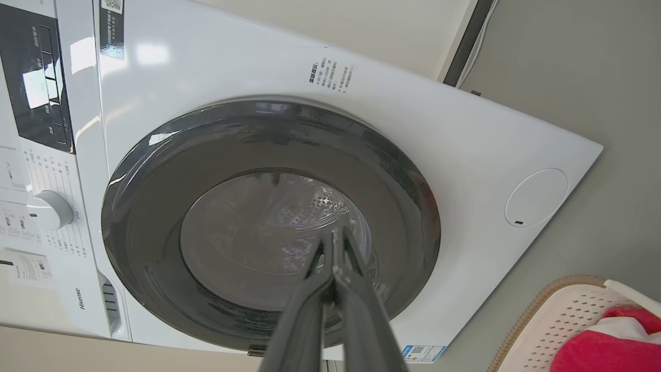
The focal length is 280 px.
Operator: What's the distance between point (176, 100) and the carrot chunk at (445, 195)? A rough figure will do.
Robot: not in view
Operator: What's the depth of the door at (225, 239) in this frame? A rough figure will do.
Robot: 37 cm
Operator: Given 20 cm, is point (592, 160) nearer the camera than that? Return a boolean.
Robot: false
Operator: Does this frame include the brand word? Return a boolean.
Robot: true
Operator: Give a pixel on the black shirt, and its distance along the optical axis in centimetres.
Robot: not found
